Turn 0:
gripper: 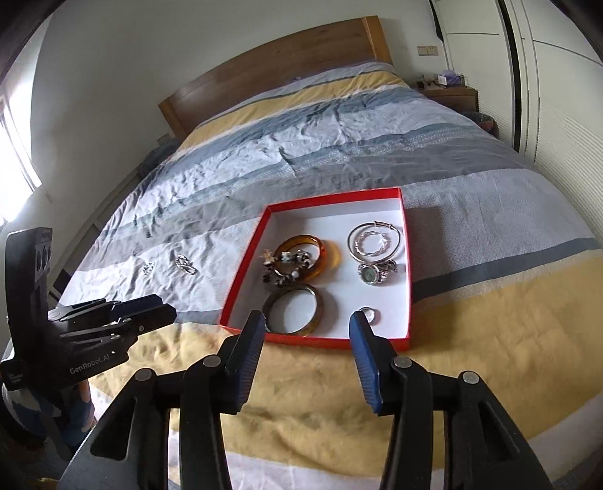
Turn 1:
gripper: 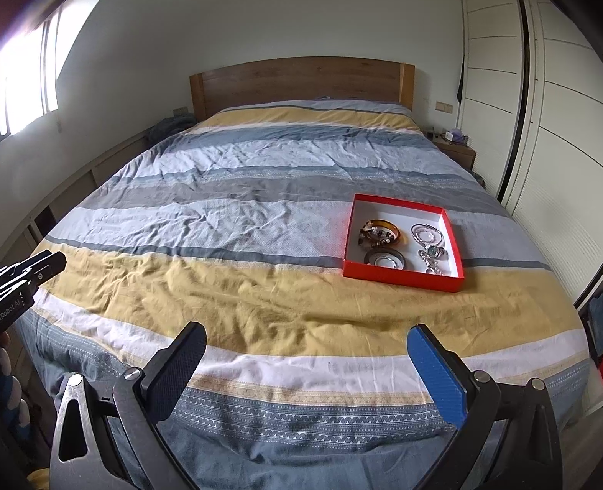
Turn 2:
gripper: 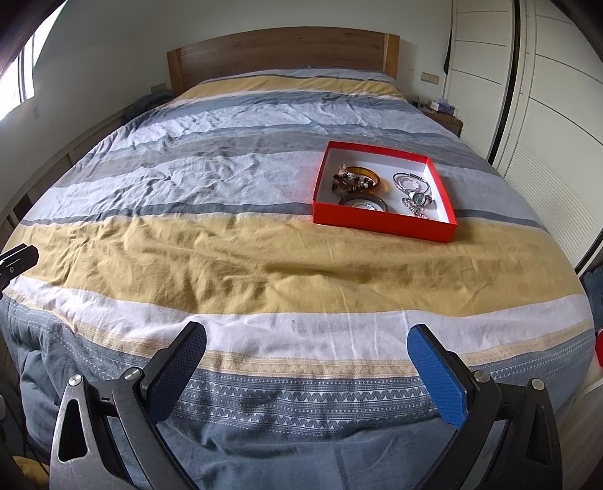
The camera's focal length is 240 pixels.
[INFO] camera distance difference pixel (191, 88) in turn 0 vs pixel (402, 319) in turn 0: 1.24 m
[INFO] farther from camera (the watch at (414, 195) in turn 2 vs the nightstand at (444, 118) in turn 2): the nightstand
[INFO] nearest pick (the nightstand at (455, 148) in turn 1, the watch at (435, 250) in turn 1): the watch
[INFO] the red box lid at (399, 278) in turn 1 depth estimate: 0.34 m
